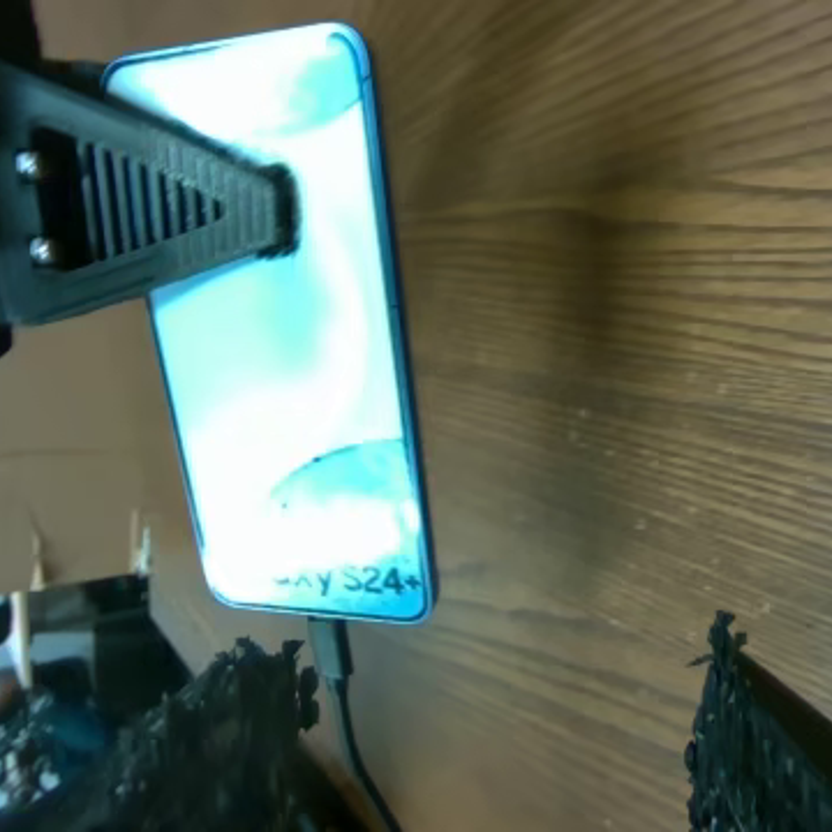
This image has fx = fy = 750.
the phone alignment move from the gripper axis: Left: 59 mm, up: 5 mm
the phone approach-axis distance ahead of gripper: 114 mm
